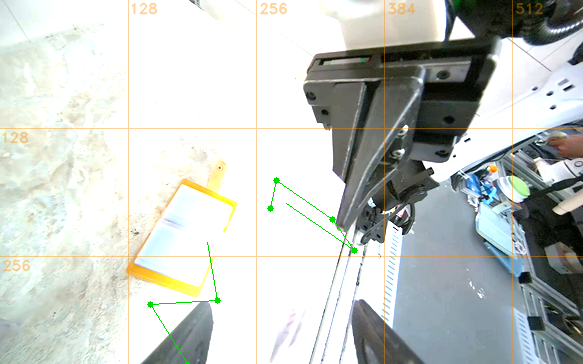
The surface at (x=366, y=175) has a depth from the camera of 11.5 cm.
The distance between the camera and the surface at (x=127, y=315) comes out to 26.5 cm.
